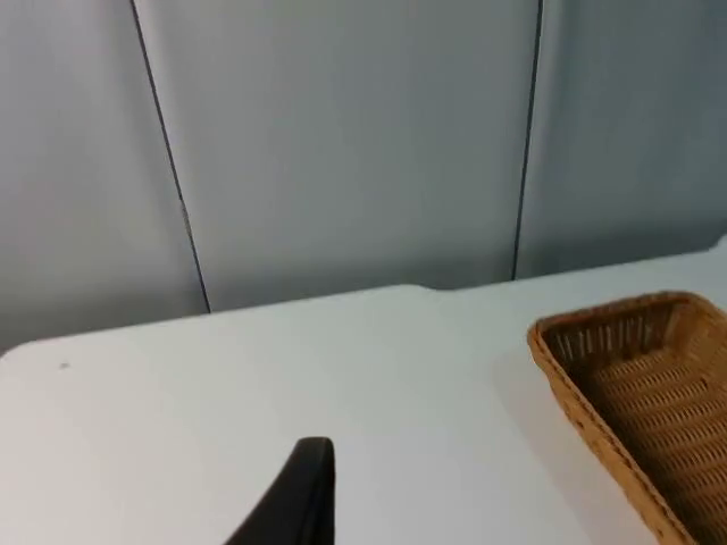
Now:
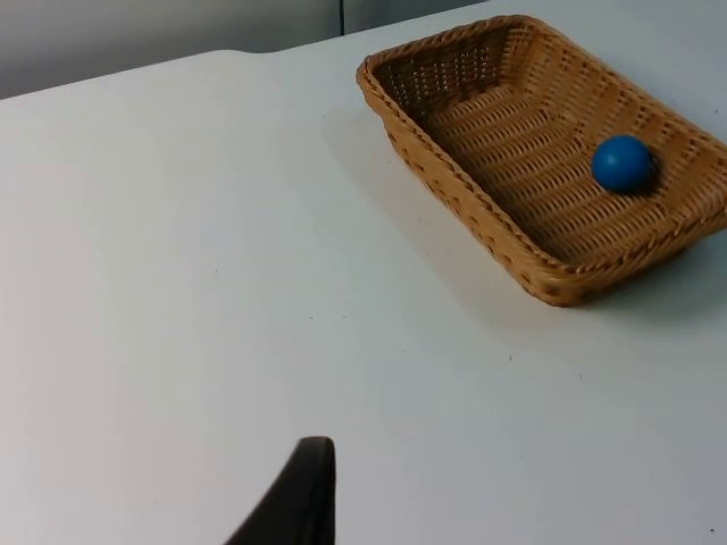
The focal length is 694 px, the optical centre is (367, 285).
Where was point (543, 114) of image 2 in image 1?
[704, 383]
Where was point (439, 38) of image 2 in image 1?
[606, 307]
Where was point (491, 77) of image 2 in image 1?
[654, 342]
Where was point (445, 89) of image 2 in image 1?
[609, 349]
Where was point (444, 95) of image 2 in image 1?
[608, 354]
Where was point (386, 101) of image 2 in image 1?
[553, 365]
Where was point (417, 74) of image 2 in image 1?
[583, 335]
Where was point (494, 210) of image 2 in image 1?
[650, 492]
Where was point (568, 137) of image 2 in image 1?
out of view
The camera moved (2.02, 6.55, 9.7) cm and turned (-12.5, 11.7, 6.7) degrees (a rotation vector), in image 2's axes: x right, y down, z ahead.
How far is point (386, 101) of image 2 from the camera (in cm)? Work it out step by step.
In image 1: (553, 365)
Lens distortion: small
Corrected for the turn = (553, 365) rotated by (12.5, -11.7, -6.7) degrees = (406, 199)
Disparity in y = 199 − 101 = 98 px
Pixels from centre = 199 − 285 = -86 px
Depth = (focal length × move down − pixels from centre × move ahead) / disparity = (694 × 6.55 − (-86) × 9.7) / 98 = (4545.7 − (-834.2)) / 98 = 5379.9 / 98 = 54.9 cm
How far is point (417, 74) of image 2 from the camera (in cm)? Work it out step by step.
In image 1: (583, 335)
Lens distortion: small
Corrected for the turn = (583, 335) rotated by (12.5, -11.7, -6.7) degrees = (432, 167)
Disparity in y = 167 − 74 = 93 px
Pixels from centre = 167 − 285 = -118 px
Depth = (focal length × move down − pixels from centre × move ahead) / disparity = (694 × 6.55 − (-118) × 9.7) / 93 = (4545.7 − (-1144.6)) / 93 = 5690.3 / 93 = 61.2 cm
